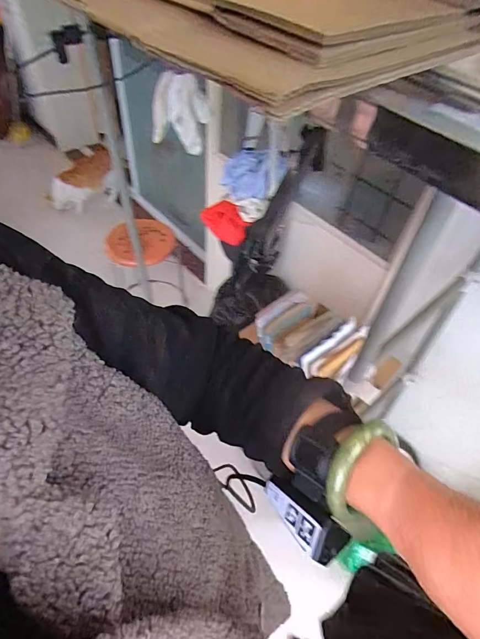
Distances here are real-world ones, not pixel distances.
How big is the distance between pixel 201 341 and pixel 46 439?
0.185 meters

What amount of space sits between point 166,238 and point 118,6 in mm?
1142

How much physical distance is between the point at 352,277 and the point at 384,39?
2.980 feet

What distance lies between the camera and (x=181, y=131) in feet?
3.175

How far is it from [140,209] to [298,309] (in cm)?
147.1

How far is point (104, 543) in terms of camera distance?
0.157 metres

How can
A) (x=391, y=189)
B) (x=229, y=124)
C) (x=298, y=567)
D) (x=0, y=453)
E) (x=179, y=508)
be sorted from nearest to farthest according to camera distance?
(x=0, y=453), (x=179, y=508), (x=391, y=189), (x=229, y=124), (x=298, y=567)

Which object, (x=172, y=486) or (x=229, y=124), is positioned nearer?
(x=172, y=486)

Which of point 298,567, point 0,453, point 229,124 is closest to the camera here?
point 0,453

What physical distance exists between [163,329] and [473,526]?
24.2 cm

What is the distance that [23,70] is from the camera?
2.147 m

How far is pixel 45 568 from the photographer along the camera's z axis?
152 millimetres

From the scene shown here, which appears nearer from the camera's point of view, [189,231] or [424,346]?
[424,346]

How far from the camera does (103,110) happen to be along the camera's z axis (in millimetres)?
2098

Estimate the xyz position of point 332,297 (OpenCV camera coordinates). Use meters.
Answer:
(0.309, -0.073, 1.244)

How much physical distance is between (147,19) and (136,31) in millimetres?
35

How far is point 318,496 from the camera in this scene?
276 millimetres

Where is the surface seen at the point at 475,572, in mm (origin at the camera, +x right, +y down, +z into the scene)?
(120, 129, 190)

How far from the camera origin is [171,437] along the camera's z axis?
25.7cm

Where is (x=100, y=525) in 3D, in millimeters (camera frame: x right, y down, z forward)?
(-59, 87, 157)

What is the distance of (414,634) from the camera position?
0.857ft

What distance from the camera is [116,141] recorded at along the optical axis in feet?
6.818
